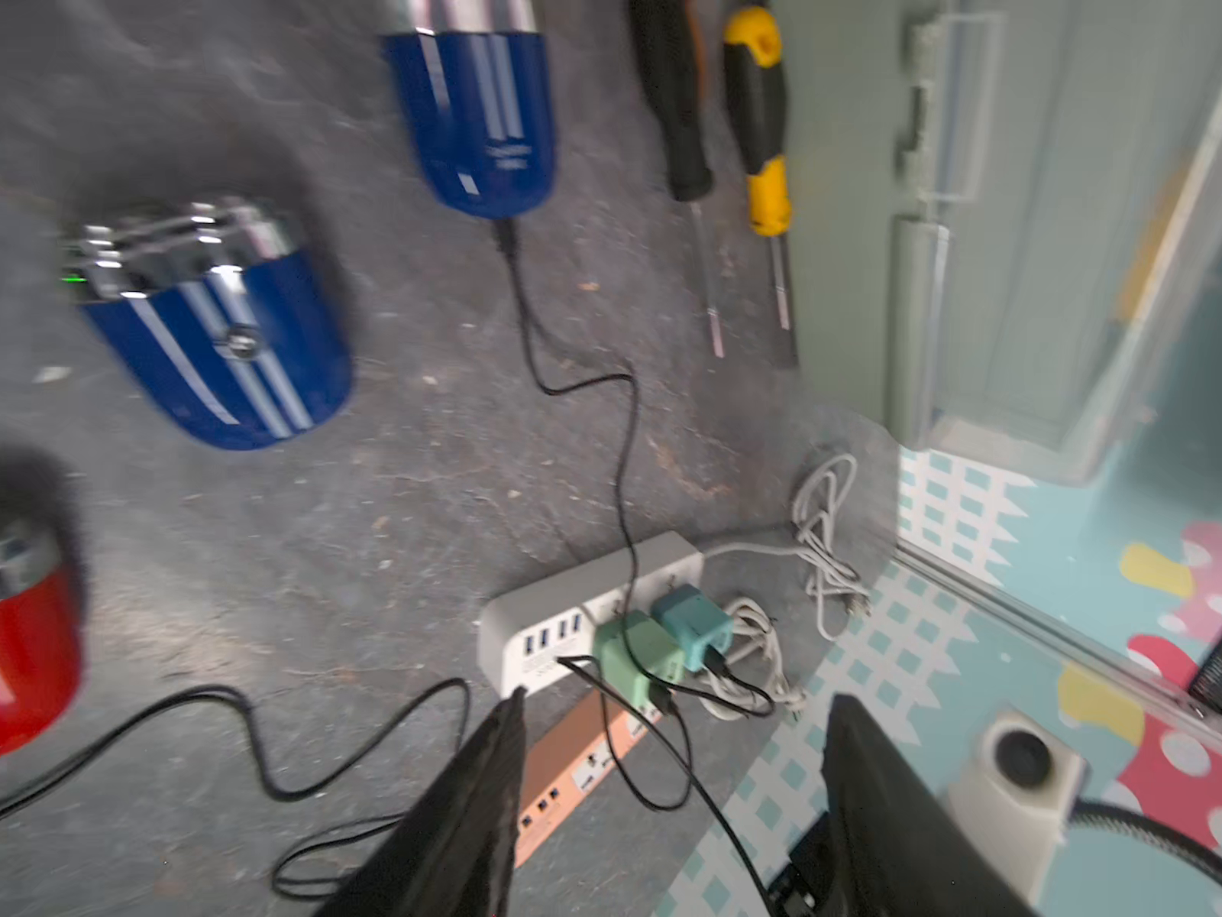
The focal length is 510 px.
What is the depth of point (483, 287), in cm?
22.8
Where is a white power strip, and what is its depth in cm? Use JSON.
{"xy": [541, 622], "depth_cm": 28.5}
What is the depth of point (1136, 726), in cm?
69.7
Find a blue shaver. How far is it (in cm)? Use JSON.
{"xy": [465, 49], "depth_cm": 16.4}
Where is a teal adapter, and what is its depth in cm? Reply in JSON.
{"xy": [699, 625], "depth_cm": 33.8}
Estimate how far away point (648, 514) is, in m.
0.37
